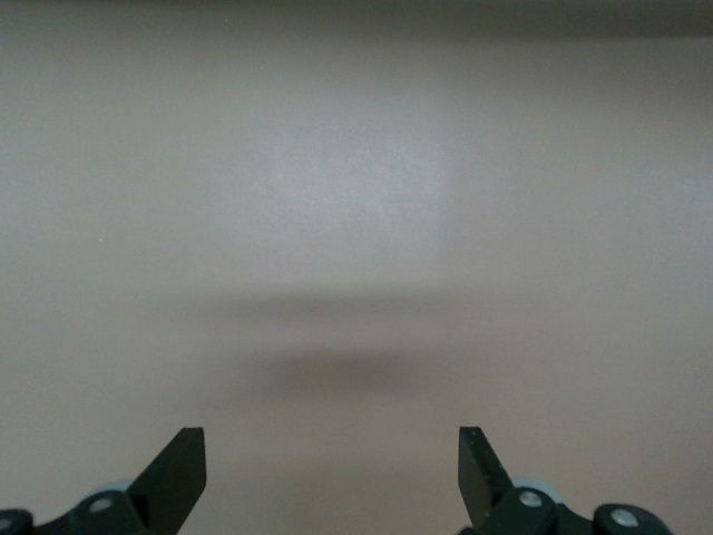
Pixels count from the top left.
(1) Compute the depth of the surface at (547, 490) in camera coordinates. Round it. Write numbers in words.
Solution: fifty-two centimetres
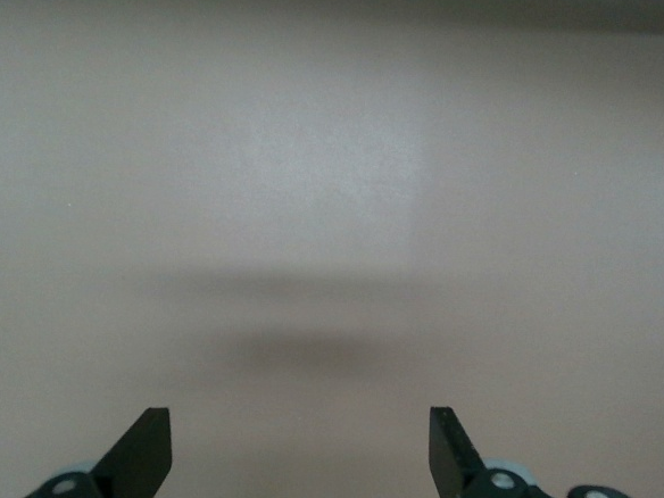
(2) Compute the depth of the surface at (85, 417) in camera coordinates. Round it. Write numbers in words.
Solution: fifty centimetres
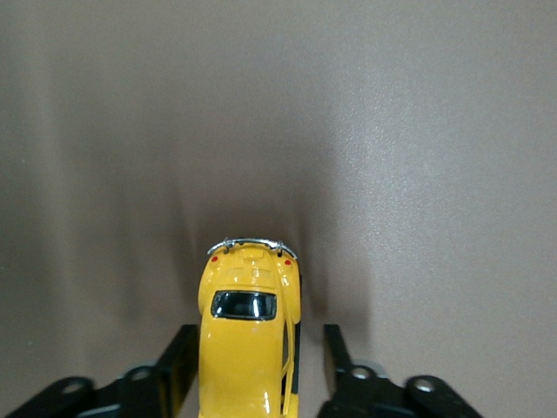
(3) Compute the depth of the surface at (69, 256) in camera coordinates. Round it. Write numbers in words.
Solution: seventeen centimetres
